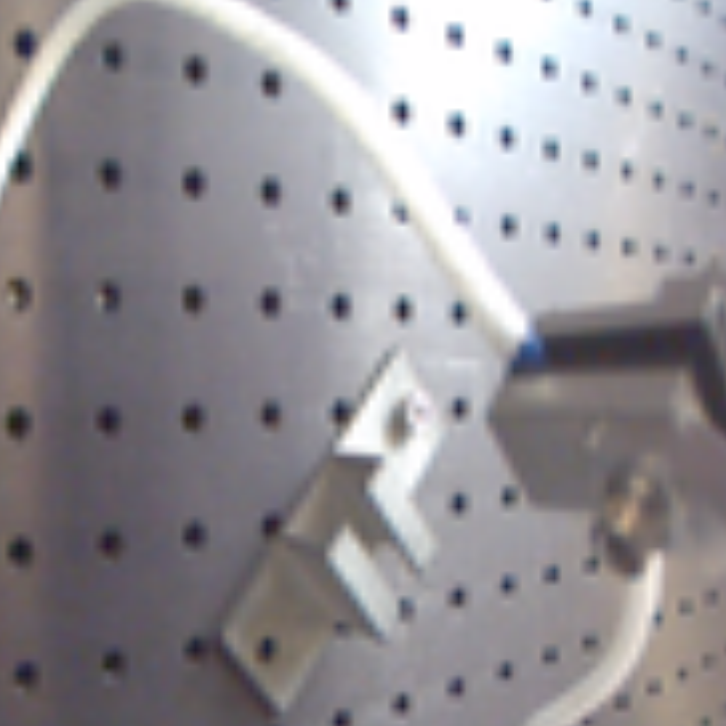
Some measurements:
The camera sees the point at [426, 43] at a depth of 27.8 cm.
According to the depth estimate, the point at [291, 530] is 23.9 cm from the camera.
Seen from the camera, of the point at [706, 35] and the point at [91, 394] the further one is the point at [706, 35].
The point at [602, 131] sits 33.5 cm from the camera.
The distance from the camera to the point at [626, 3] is 34.8 cm.
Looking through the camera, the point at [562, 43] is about 32.0 cm away.
